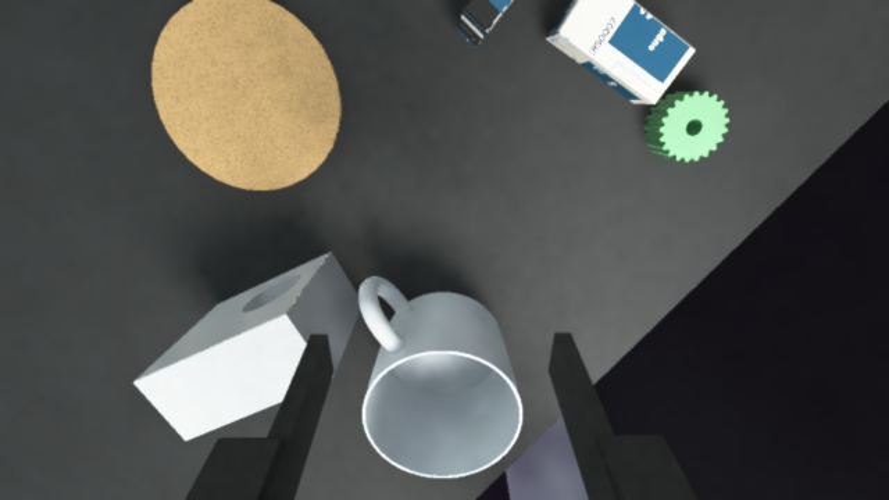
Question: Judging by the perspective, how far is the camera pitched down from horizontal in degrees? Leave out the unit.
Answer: 69

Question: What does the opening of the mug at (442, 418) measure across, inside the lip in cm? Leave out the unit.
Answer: 8.2

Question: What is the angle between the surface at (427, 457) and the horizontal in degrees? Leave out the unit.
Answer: 89

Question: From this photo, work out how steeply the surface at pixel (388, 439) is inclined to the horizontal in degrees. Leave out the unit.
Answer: 89

